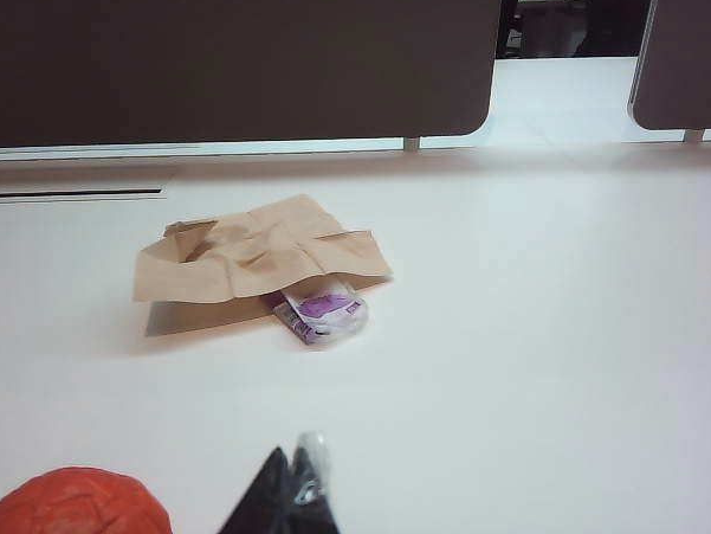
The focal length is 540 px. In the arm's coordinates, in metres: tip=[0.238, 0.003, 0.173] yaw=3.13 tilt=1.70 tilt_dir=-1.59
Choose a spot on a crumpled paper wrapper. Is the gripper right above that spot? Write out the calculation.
Crumpled paper wrapper: at (256, 263)
Where the gripper would land: below the image
Offset right in the image ≈ -0.070 m
Offset up in the image ≈ 0.313 m
Image right, in the arm's axes = (cos(yaw), sin(yaw)) = (cos(3.13), sin(3.13)) = (-1.000, 0.012)
Image up, in the arm's axes = (-sin(yaw), cos(yaw)) = (-0.012, -1.000)
Move = offset right · image right + offset up · image up = -0.070 · (-1.000, 0.012) + 0.313 · (-0.012, -1.000) = (0.066, -0.314) m
Target = tip + move = (0.238, 0.003) + (0.066, -0.314) = (0.304, -0.311) m
Length of the move = √(0.066² + (-0.314)²) = 0.321 m
Lined up (within 0.02 m)? 0.321 ≥ 0.02, so no
